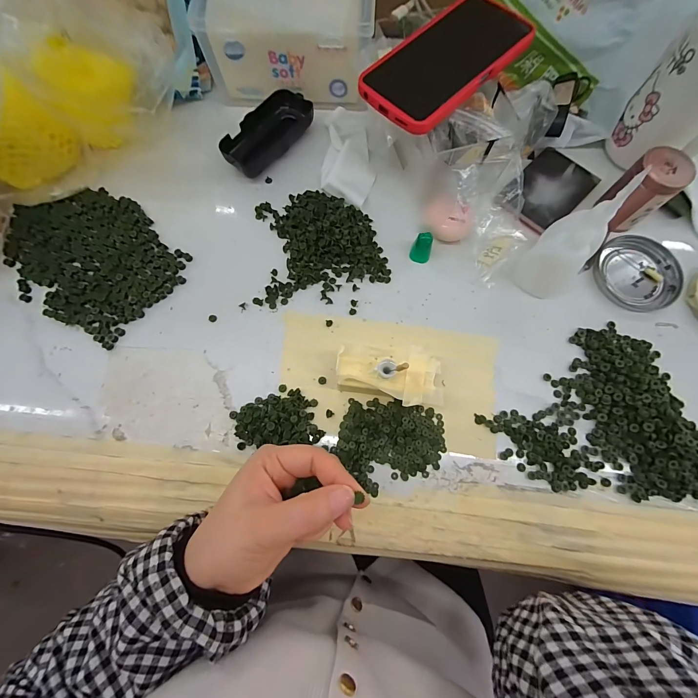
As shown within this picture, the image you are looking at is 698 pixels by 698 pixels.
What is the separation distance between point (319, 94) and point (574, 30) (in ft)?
0.880

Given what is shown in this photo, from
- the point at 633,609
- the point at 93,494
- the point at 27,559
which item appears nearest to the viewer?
the point at 633,609

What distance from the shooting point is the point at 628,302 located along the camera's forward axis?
12.63 inches

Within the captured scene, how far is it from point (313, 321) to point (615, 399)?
10.86 inches

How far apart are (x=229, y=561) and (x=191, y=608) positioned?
3.1 centimetres

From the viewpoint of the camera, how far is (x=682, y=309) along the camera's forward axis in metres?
0.321

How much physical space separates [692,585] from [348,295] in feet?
1.191

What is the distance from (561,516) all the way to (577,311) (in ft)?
0.608

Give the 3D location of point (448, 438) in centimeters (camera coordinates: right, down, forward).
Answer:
(8.7, 7.8, 28.8)

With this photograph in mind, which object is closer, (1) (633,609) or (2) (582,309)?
(1) (633,609)

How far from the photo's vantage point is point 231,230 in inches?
13.55

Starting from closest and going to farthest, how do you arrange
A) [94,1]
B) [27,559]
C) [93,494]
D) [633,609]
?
[633,609], [93,494], [94,1], [27,559]

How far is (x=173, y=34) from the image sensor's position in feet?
1.123

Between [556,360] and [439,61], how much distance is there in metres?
0.374

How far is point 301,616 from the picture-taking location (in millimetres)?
266

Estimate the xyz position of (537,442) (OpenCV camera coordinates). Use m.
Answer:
(0.162, 0.081, 0.283)

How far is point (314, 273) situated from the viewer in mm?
327

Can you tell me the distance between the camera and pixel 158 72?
12.55 inches

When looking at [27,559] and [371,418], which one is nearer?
[371,418]

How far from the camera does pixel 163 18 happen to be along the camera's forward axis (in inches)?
13.16

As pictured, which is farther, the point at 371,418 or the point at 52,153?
the point at 52,153

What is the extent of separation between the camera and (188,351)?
311mm

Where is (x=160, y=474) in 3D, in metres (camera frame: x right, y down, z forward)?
(-0.156, 0.104, 0.273)
